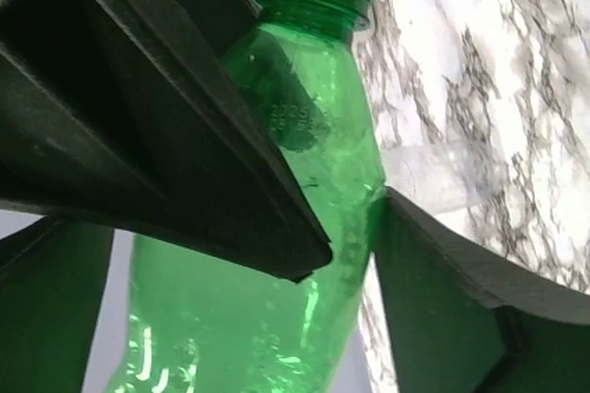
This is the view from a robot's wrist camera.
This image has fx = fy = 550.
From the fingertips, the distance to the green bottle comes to 4.0 cm.
